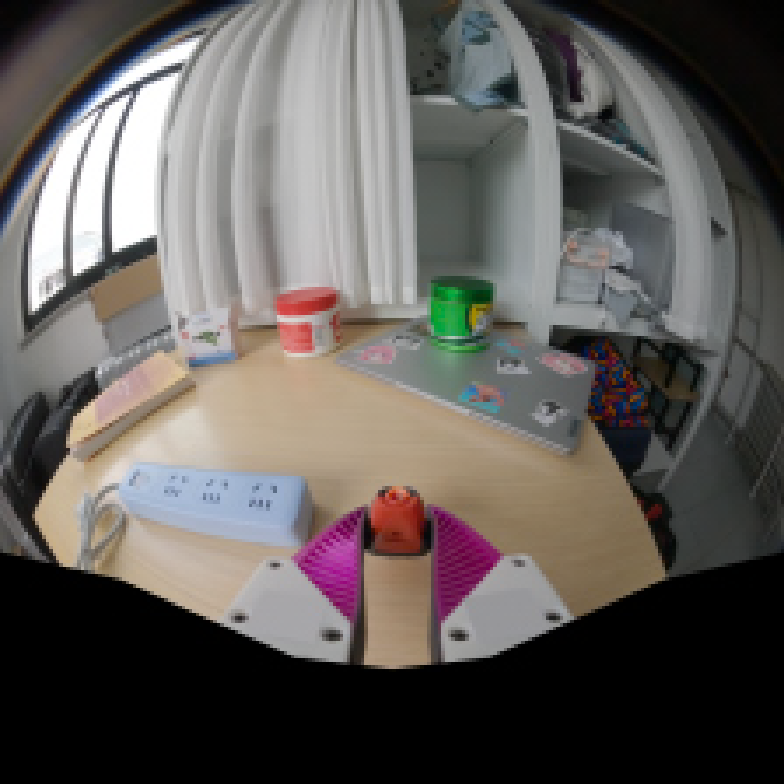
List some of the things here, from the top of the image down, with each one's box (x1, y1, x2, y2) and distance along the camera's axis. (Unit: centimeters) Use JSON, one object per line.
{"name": "green container", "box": [430, 276, 494, 343], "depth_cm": 37.5}
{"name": "white jar with red lid", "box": [276, 287, 340, 357], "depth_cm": 41.2}
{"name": "small white box", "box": [178, 304, 238, 368], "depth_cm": 43.3}
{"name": "gray laptop", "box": [336, 318, 595, 455], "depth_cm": 31.5}
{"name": "colorful patterned bag", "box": [581, 340, 648, 427], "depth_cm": 62.8}
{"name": "light blue power strip", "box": [119, 462, 312, 546], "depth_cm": 18.1}

